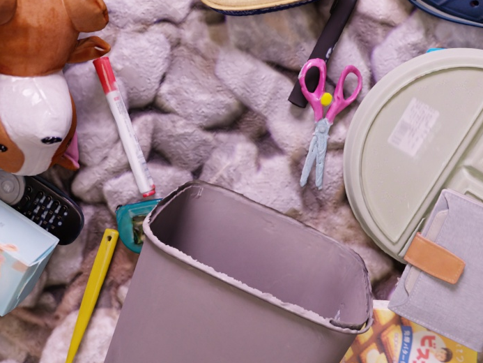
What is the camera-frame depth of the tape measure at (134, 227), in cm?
63.8
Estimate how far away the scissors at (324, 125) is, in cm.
64.1
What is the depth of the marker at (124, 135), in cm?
63.9
